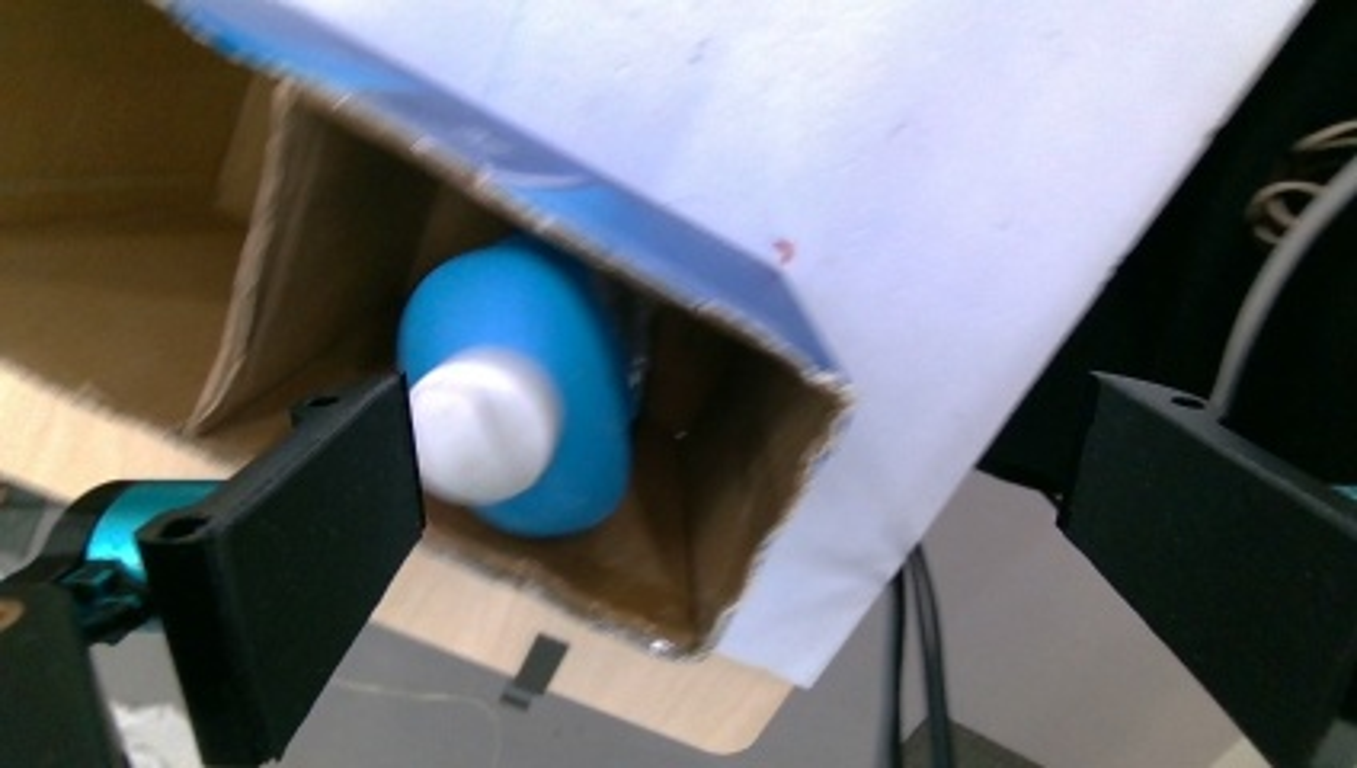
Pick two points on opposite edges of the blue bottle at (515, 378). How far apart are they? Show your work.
Real span: about 7.8 cm
Edge pixels: (491, 249), (546, 535)
Span in the image = sqrt((546 - 491)^2 + (535 - 249)^2) = 291 px
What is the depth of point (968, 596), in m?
1.18
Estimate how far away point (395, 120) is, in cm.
16.0
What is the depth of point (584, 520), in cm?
19.2
